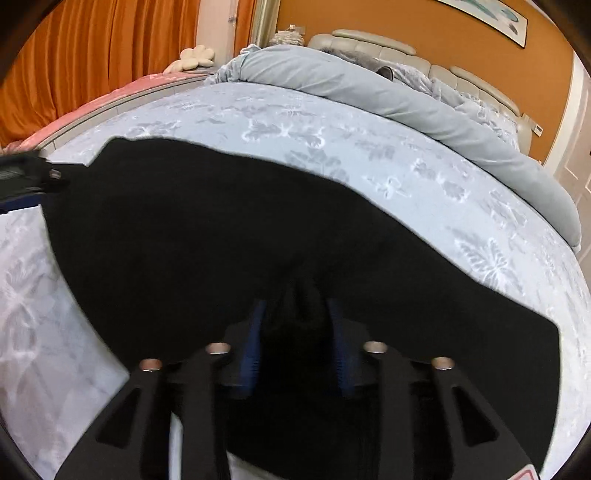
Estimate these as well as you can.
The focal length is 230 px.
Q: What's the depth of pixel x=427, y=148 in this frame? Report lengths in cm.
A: 49 centimeters
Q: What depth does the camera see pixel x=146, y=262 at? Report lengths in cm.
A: 13 centimeters
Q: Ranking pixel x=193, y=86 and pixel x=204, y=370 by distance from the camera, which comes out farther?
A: pixel x=193, y=86
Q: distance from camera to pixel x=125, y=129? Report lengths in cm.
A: 35 centimeters
